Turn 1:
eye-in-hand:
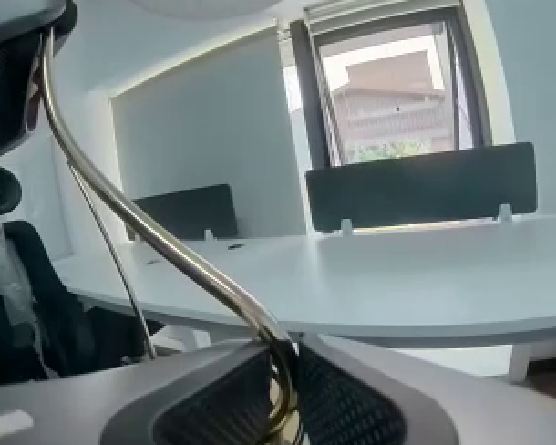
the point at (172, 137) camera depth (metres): 1.43
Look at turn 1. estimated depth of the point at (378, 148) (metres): 1.27
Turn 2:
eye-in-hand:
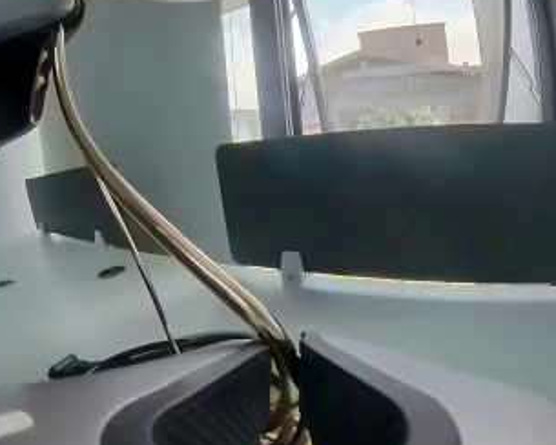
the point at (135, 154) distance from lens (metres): 0.83
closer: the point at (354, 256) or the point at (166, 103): point at (354, 256)
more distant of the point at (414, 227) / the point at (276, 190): point at (276, 190)
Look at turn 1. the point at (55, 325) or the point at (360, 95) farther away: point at (360, 95)
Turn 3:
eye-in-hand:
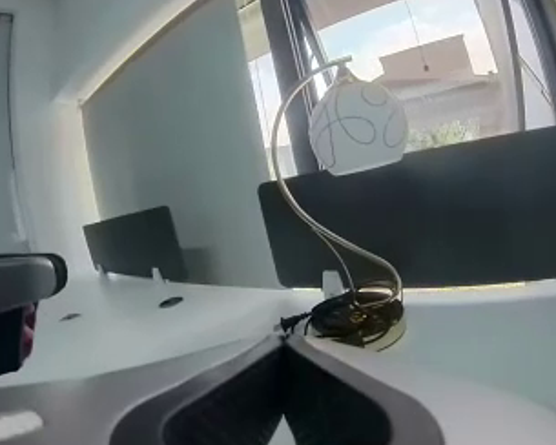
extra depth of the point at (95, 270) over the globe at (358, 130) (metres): 1.01
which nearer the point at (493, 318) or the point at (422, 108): point at (493, 318)
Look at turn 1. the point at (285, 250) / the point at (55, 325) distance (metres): 0.83
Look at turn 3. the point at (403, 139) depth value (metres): 0.30
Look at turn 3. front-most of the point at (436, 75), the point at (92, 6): point at (436, 75)
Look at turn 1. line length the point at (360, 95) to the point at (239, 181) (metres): 0.73
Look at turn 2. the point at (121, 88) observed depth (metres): 0.79
